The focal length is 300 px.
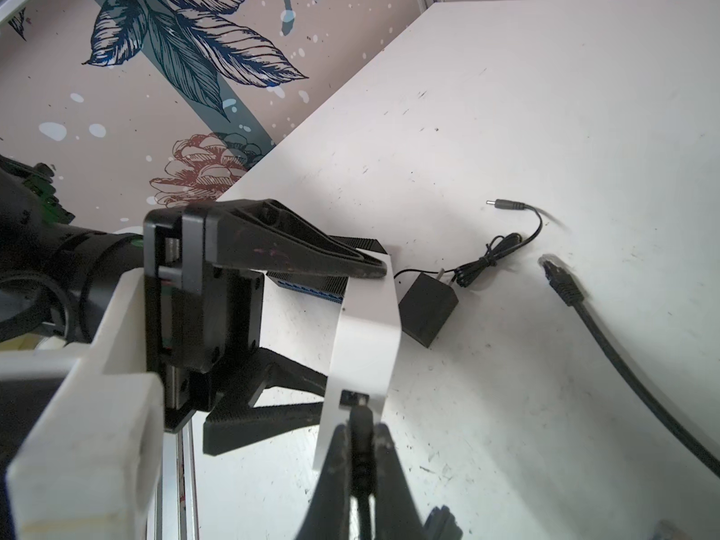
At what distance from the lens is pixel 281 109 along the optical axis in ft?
2.181

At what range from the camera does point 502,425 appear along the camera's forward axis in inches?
8.22

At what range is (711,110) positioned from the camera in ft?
0.814

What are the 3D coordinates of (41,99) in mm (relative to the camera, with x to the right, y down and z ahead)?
(-526, -263, 498)

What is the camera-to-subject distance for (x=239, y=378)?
174 millimetres

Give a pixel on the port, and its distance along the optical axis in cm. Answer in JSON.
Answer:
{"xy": [354, 398], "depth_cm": 11.2}

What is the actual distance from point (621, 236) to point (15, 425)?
1.072ft

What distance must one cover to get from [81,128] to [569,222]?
756 millimetres

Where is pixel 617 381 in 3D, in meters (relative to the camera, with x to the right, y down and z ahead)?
(0.162, 0.066, 0.192)

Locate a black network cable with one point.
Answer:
[562, 280]

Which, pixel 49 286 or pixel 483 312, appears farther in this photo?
pixel 483 312

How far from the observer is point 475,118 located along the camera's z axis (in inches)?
15.05

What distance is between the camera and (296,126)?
0.696 m

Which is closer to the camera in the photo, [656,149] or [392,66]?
[656,149]

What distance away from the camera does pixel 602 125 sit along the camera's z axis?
289mm

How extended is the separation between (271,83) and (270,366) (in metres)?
0.623

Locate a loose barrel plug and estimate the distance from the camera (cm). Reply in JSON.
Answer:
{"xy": [506, 204], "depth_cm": 29.1}

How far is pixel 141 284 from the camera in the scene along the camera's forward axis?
129 millimetres

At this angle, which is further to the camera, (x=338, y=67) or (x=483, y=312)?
(x=338, y=67)

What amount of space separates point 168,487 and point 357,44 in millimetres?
785
